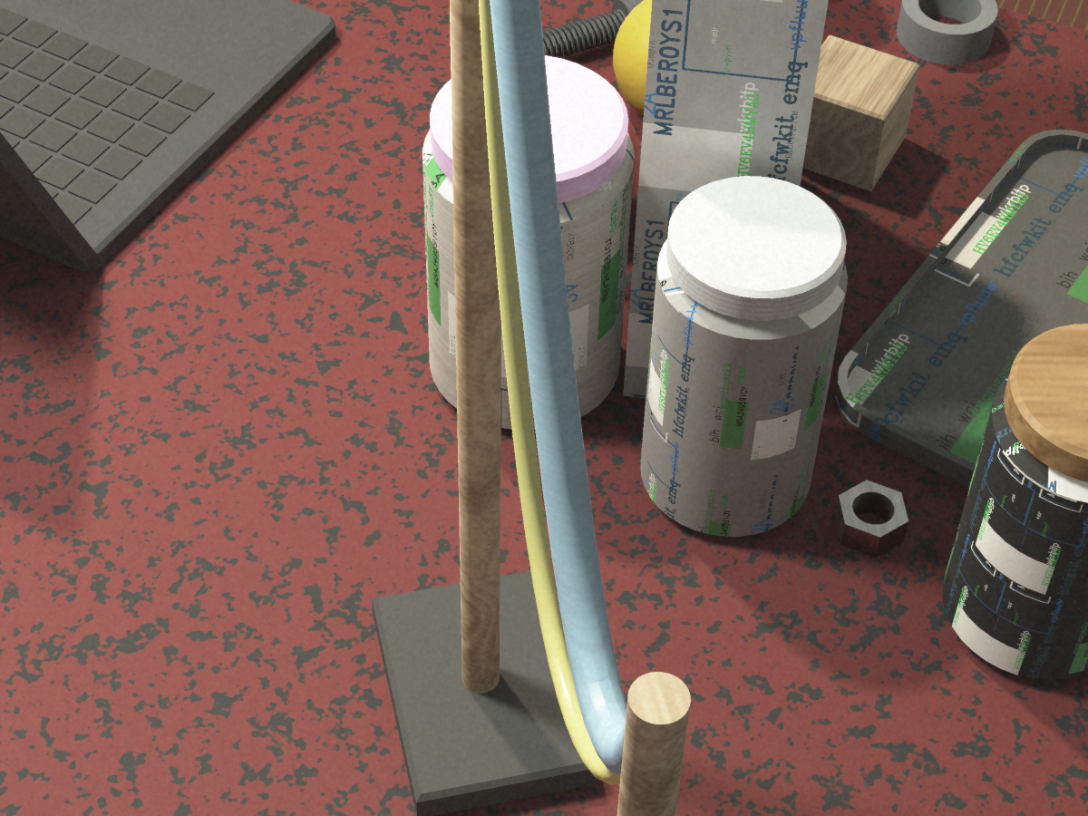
Q1. the jar at (742, 354) how wide
Give it in centimetres.
A1. about 6.8 cm

Q2. Determine whether the nut at (875, 505) is wider than 6 cm.
A2. no

Q3. Along the viewing direction, how far away is the block at (858, 111), in centimetres?
A3. about 92.0 cm

Q4. From this vantage point, how far off is the jar at (742, 354), in centimetres?
A4. about 72.4 cm

